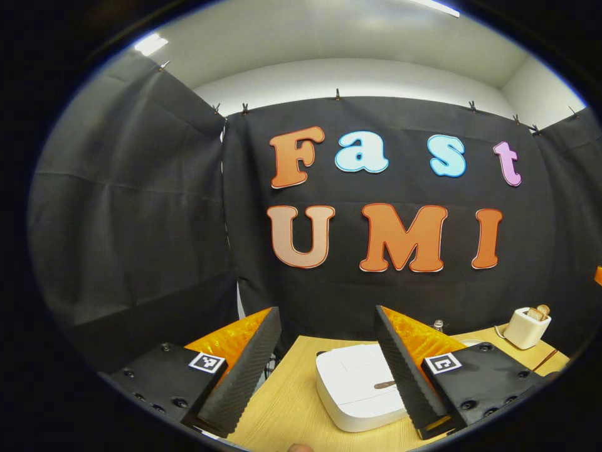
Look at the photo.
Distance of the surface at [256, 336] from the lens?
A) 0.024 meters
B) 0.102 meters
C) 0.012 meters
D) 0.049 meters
B
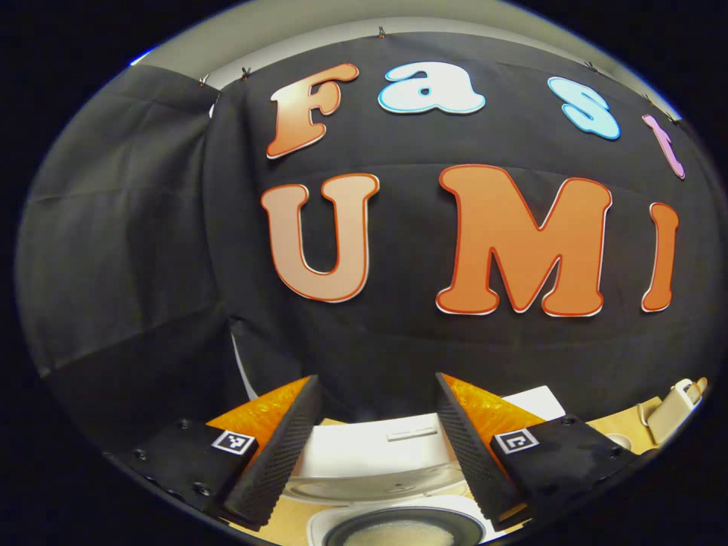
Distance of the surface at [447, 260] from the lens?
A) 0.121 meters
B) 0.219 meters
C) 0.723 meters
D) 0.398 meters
D
